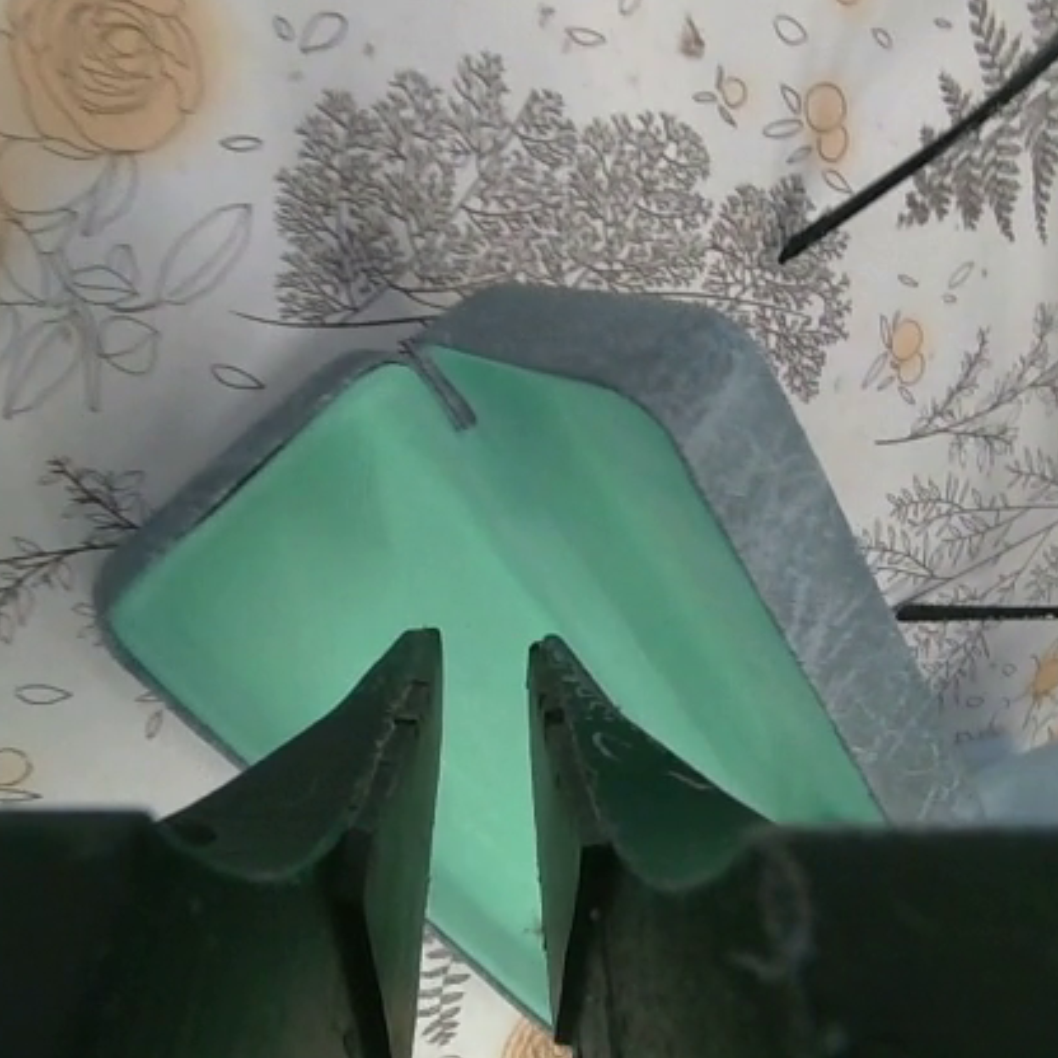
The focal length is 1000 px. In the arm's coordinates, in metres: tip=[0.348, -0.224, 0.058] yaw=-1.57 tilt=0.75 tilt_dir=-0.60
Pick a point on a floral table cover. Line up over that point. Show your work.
Floral table cover: pixel (87, 171)
Spot straight below the gripper: (386, 581)
Gap right in the picture ≈ -0.045 m
Gap up in the picture ≈ 0.069 m
Picture right, in the arm's axes = (cos(yaw), sin(yaw)) = (cos(-1.57), sin(-1.57)) = (0.001, -1.000)
Picture up, in the arm's axes = (-sin(yaw), cos(yaw)) = (1.000, 0.001)
Move = gap right × picture right + gap up × picture up = -0.045 × (0.001, -1.000) + 0.069 × (1.000, 0.001) = (0.069, 0.045) m
New position = tip + move = (0.348, -0.224) + (0.069, 0.045) = (0.417, -0.179) m
Distance to move = √(0.069² + 0.045²) = 0.082 m
Lined up already (within 0.02 m)? 0.082 ≥ 0.02, so no
